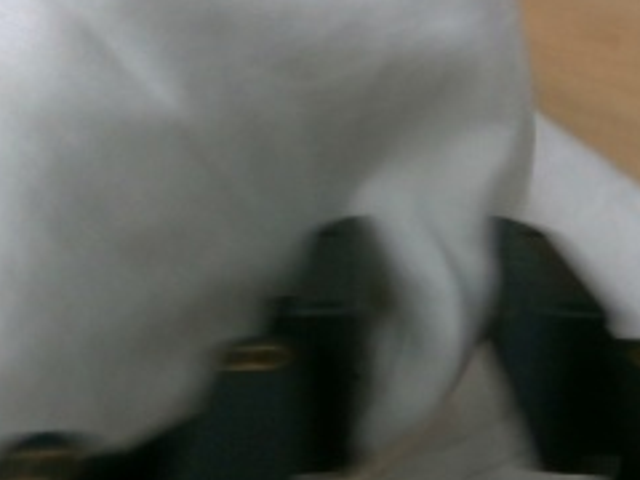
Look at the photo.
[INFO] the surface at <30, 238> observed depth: 97 millimeters.
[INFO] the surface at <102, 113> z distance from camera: 104 millimeters.
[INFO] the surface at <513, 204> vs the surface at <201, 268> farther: The surface at <513, 204>.
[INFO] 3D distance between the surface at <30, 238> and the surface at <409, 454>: 96 millimeters.
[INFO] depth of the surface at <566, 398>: 74 millimeters.
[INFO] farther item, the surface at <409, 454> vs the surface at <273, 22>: The surface at <409, 454>.
